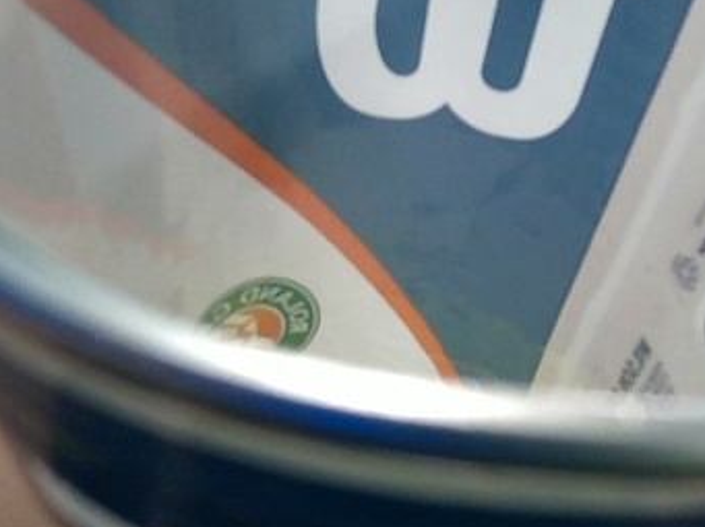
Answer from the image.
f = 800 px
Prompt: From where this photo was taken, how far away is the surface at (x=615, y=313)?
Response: 16.9 cm

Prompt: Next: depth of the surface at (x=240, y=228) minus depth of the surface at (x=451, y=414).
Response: 10.9 cm

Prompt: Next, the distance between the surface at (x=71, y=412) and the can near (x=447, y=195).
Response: 11.3 cm

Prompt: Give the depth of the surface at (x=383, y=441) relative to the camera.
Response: 6.6 cm

